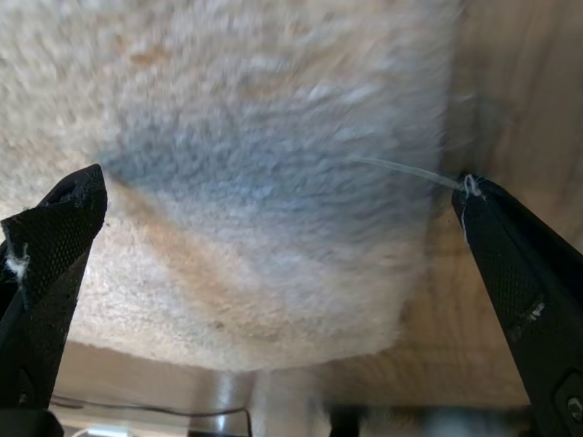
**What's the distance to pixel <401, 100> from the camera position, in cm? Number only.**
11.1

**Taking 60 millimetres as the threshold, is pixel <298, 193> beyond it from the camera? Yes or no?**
yes

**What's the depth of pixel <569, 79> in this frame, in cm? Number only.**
10.8

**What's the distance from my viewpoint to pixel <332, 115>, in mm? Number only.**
114

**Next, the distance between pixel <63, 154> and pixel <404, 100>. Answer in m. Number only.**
0.092

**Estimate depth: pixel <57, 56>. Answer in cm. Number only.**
10.1

